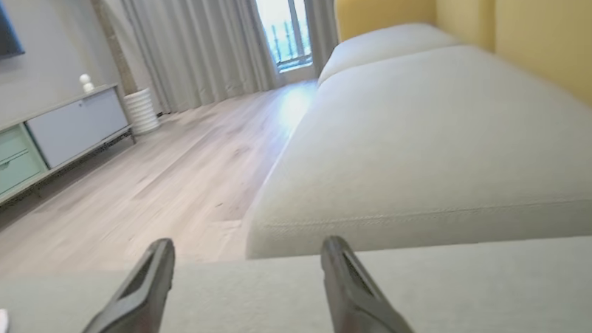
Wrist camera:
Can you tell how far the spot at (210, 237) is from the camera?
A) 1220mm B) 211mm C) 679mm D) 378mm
A
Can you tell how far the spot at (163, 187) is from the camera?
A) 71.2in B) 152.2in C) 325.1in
A
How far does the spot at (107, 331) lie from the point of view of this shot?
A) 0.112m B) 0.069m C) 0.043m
B
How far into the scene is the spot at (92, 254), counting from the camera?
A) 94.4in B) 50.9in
B
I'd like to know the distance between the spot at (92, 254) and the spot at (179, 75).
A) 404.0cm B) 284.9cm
B
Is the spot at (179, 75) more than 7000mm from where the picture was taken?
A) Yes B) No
B
